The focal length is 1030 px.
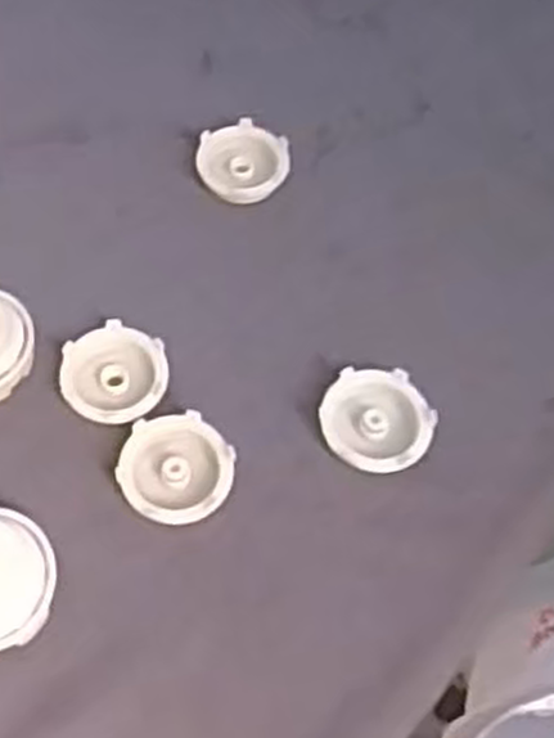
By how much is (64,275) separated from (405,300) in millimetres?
186

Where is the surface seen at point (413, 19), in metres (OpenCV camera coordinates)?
(0.090, -0.230, 0.663)

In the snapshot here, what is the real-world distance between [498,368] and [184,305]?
16.6 cm

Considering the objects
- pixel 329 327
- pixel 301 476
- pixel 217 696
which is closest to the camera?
pixel 217 696

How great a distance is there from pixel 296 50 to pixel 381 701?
390 millimetres

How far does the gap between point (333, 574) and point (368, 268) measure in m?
0.178

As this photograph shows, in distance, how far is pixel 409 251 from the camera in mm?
582

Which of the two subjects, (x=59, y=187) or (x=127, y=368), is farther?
(x=59, y=187)

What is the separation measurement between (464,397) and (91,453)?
18.8cm

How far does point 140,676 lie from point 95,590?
0.134ft

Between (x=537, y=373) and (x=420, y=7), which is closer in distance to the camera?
(x=537, y=373)

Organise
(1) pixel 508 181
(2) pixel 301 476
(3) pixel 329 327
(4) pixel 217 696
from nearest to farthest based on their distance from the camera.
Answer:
(4) pixel 217 696 < (2) pixel 301 476 < (3) pixel 329 327 < (1) pixel 508 181

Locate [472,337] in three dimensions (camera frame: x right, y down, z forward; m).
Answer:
(0.102, -0.018, 0.551)

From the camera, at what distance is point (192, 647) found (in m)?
0.455

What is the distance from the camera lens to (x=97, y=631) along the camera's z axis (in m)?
0.452

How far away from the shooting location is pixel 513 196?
1.979ft

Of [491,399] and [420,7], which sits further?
[420,7]

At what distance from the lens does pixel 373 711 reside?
1.497 ft

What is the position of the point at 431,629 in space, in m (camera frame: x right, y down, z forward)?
(0.066, 0.112, 0.472)

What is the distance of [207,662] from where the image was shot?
1.490 feet

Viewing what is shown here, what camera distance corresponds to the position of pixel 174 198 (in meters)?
0.583

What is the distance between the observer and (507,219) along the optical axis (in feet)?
1.948

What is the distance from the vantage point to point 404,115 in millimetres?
627
